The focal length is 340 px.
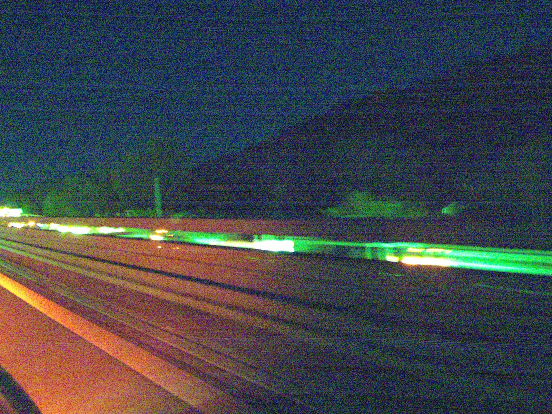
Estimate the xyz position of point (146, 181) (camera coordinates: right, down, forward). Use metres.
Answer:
(-29.01, -5.51, 77.00)

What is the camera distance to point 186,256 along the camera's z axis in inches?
804

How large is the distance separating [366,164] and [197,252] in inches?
1200

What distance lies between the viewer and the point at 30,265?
10.1 m

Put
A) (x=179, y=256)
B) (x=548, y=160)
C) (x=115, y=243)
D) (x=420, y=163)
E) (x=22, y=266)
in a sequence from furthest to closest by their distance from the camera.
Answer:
(x=420, y=163) > (x=548, y=160) > (x=179, y=256) > (x=115, y=243) > (x=22, y=266)

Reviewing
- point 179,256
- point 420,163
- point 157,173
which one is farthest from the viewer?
point 157,173

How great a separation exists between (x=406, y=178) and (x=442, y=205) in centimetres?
3780

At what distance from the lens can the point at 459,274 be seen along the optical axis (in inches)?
83.1

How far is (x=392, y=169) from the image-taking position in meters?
36.8

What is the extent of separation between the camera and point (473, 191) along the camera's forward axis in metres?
72.6

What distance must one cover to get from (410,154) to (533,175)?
1184 cm

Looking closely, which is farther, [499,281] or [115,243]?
[115,243]

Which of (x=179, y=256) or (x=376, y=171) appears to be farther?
(x=376, y=171)

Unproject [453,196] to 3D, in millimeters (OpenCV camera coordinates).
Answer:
(36847, -2084, 71615)

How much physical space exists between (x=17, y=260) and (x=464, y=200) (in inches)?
3036

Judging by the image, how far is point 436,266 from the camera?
7.10ft

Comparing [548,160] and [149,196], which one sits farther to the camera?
[149,196]

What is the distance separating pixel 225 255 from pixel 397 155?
28.3 meters

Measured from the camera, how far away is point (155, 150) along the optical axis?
79.6 metres

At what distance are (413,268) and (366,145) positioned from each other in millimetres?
42895

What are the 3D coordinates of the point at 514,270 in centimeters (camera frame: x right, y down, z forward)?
(135, 35, 196)

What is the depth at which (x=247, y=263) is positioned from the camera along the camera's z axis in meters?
20.4

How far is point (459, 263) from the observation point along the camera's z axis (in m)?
2.21
